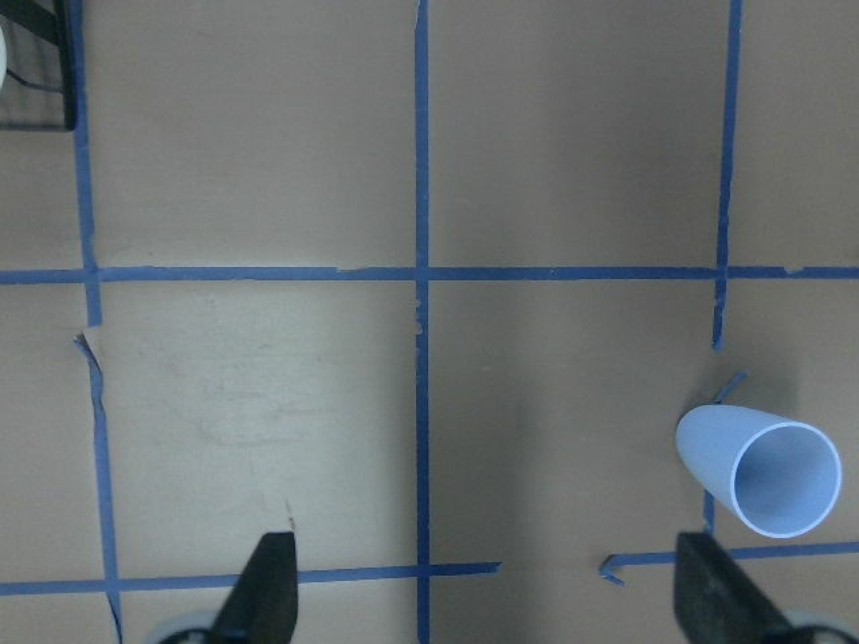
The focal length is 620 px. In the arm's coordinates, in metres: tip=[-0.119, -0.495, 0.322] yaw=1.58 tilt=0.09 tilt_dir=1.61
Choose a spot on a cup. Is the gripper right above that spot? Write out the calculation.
Cup: pixel (771, 468)
Where the gripper would land: (414, 356)
Error right in the image: about 0.262 m
Error up in the image: about -0.084 m
Image right, in the arm's axes = (cos(yaw), sin(yaw)) = (cos(1.58), sin(1.58)) = (-0.009, 1.000)
Image up, in the arm's axes = (-sin(yaw), cos(yaw)) = (-1.000, -0.009)
Move = error right * image right + error up * image up = 0.262 * (-0.009, 1.000) + (-0.084) * (-1.000, -0.009) = (0.082, 0.263) m
Goal = tip + move = (-0.119, -0.495) + (0.082, 0.263) = (-0.037, -0.232) m
Length of the move = sqrt(0.082^2 + 0.263^2) = 0.275 m
Lined up (within 0.02 m)? 0.275 >= 0.02, so no
